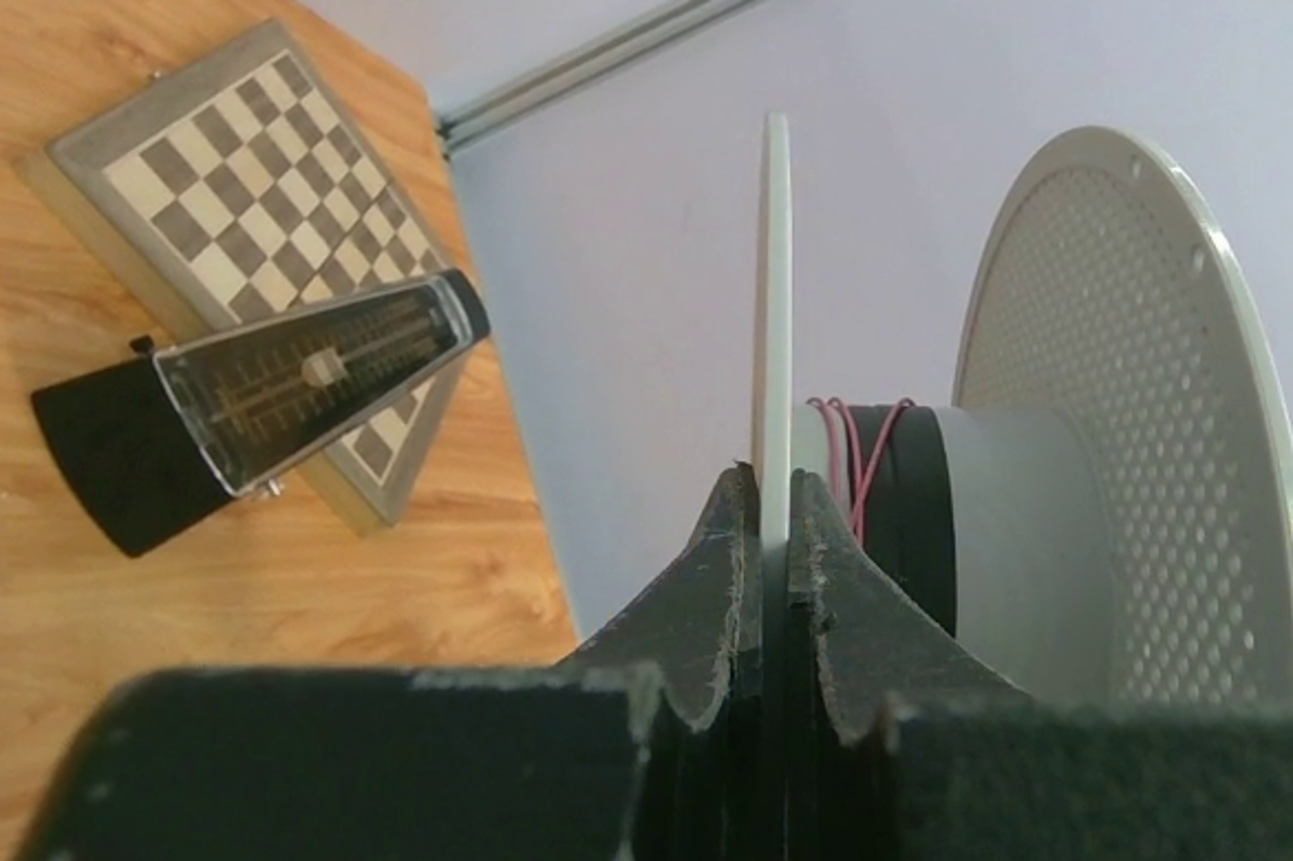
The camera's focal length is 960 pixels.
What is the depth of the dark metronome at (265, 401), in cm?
45.0
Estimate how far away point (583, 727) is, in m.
0.03
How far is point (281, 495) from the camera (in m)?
0.57
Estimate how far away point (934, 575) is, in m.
0.17
